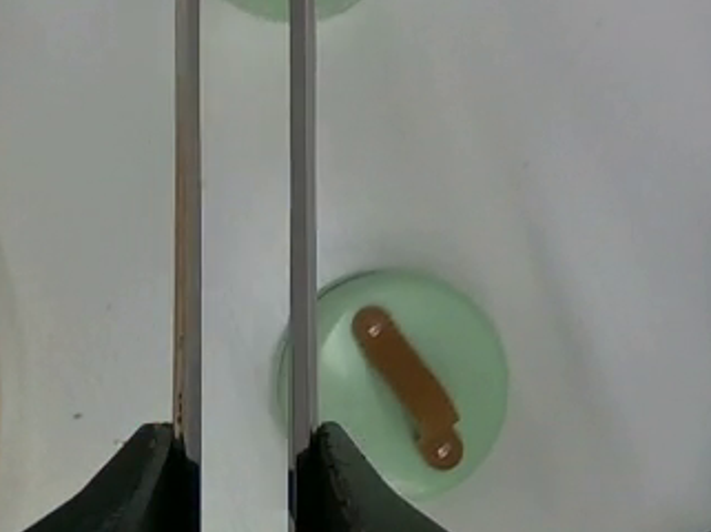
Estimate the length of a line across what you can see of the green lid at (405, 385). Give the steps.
Real size ≈ 8.8 cm
Edge pixels: (319, 387), (505, 383)
Size in pixels = sqrt((505 - 319)^2 + (387 - 383)^2) = 186 px
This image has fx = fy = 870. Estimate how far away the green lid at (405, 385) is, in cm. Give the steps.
Depth = focal length * real size / size in pixels = 870 * 8.8 / 186 = 41.2 cm
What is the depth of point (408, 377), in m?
0.371
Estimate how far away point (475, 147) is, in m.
0.419
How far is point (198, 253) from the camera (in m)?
0.390
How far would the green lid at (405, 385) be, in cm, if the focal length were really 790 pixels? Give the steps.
Depth = focal length * real size / size in pixels = 790 * 8.8 / 186 = 37.4 cm
